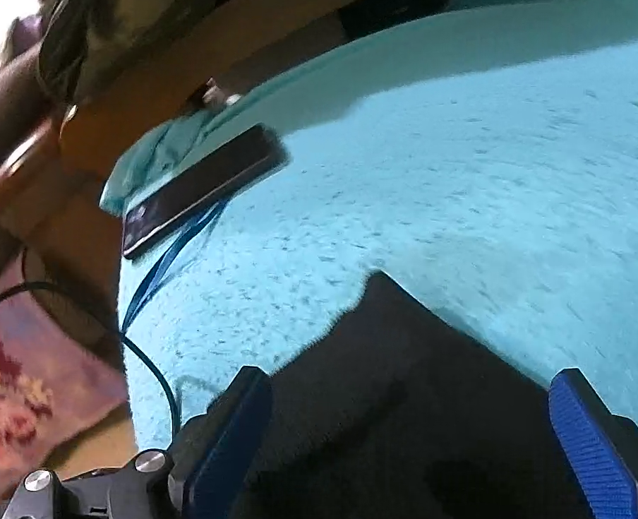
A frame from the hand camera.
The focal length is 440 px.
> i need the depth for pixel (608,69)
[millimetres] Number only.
284
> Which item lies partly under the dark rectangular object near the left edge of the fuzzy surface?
A blue strap
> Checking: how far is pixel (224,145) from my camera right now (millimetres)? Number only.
405
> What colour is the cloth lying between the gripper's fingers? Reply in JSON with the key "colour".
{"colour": "black"}
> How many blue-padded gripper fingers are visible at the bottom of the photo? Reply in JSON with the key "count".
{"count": 2}
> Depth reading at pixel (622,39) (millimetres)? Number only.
310
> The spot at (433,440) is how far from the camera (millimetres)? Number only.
160
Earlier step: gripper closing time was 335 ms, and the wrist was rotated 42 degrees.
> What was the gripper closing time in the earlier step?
335 ms
